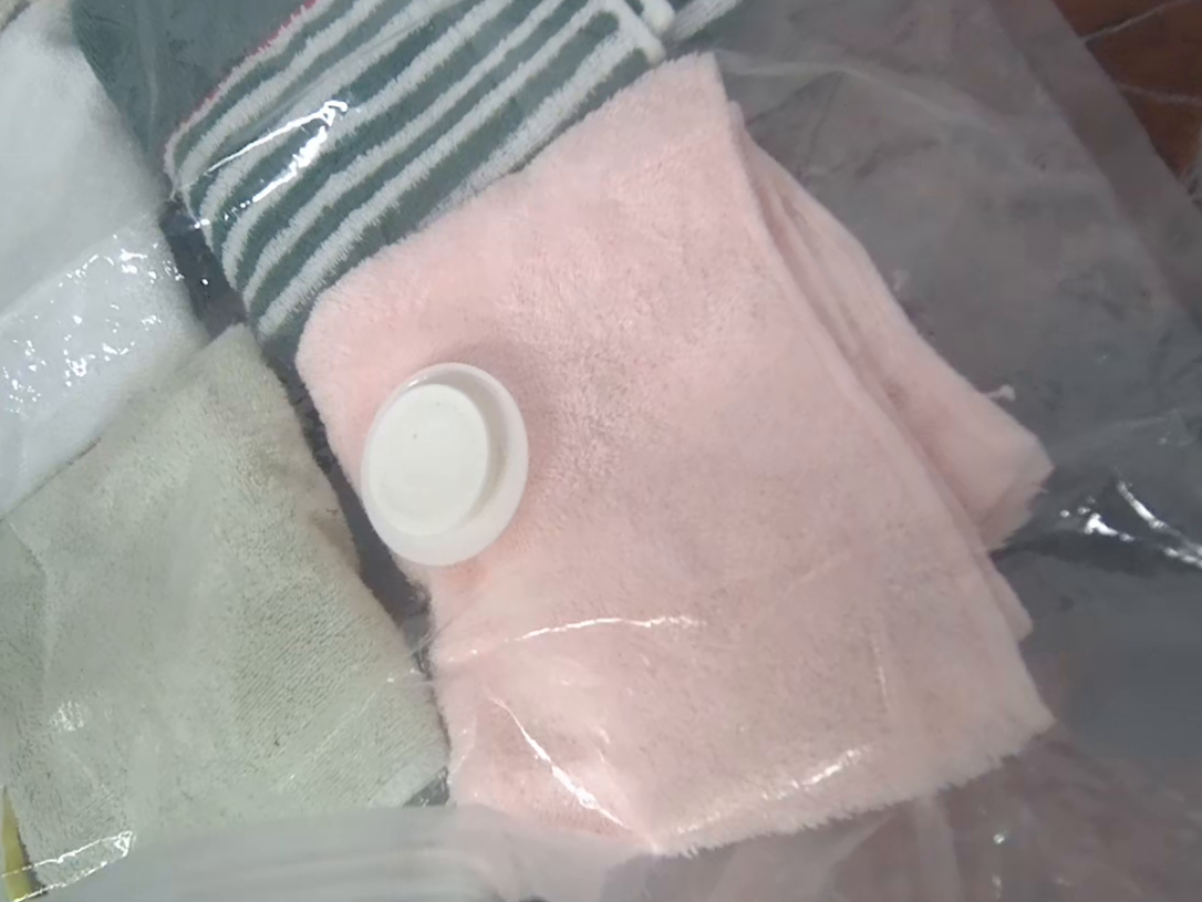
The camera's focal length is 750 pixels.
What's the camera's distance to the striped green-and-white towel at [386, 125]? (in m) Roughly 0.22m.
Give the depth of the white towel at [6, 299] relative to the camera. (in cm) That's 28cm.
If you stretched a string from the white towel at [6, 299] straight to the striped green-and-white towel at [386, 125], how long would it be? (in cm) About 17cm, straight-line.
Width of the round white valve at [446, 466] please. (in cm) About 4cm across.
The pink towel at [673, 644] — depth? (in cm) Approximately 17cm.
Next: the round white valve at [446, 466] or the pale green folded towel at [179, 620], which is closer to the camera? That would be the round white valve.
